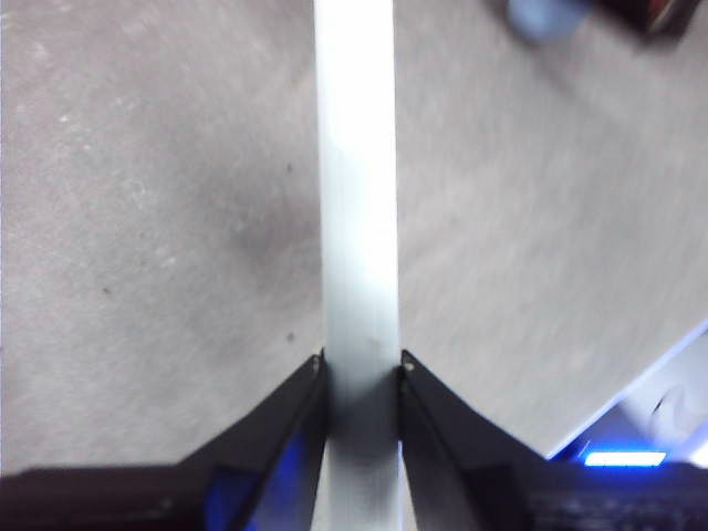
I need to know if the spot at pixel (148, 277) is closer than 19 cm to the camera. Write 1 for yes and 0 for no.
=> 0
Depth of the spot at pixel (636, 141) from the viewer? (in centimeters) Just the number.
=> 36.7
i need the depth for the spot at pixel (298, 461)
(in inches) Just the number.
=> 3.8
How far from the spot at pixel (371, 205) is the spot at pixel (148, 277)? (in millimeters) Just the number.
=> 263
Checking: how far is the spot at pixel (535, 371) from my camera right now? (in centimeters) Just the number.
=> 32.0
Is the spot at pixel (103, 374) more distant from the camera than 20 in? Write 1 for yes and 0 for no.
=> 0
